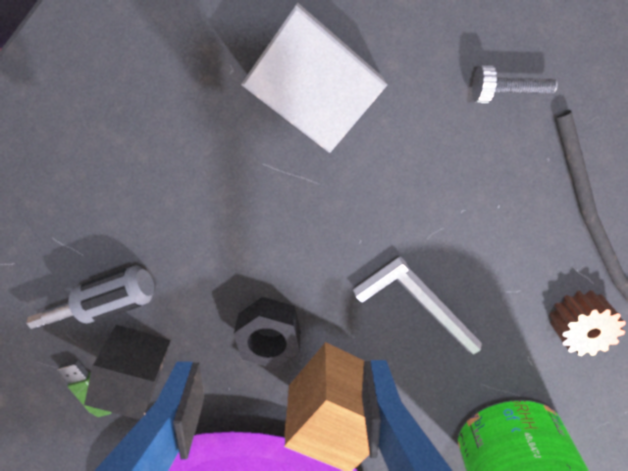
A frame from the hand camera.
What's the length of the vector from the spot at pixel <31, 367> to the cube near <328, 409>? 18.3 cm.
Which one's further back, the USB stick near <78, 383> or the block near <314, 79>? The USB stick.
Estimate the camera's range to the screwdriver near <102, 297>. 22.8 cm.
